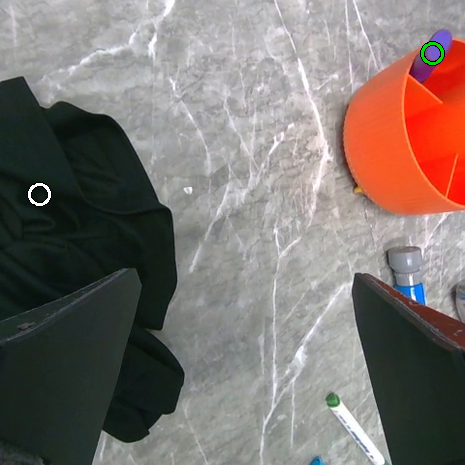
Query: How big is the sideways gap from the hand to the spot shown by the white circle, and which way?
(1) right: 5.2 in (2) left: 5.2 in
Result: 2
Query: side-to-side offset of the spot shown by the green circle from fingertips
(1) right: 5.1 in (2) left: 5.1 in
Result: 1
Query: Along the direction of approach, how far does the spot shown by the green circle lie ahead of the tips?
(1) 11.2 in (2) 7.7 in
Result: 2
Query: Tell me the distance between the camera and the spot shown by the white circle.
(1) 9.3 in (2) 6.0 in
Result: 1
